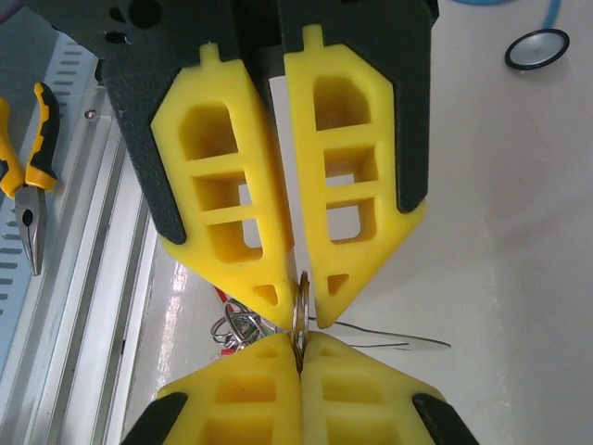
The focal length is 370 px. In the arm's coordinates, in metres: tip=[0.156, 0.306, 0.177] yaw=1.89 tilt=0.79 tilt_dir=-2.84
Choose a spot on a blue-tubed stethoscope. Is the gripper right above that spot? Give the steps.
Blue-tubed stethoscope: at (536, 50)
Where the gripper would land: (293, 346)
Offset right in the image ≈ 0.206 m
Offset up in the image ≈ 0.241 m
Image right, in the arm's axes = (cos(yaw), sin(yaw)) = (cos(1.89), sin(1.89)) = (-0.314, 0.949)
Image up, in the arm's axes = (-sin(yaw), cos(yaw)) = (-0.949, -0.314)
Move = offset right * image right + offset up * image up = 0.206 * (-0.314, 0.949) + 0.241 * (-0.949, -0.314) = (-0.293, 0.120) m
Goal = tip + move = (0.156, 0.306) + (-0.293, 0.120) = (-0.137, 0.426) m
Distance to move = sqrt((-0.293)^2 + 0.120^2) = 0.317 m
Lined up (within 0.02 m)? 0.317 >= 0.02, so no
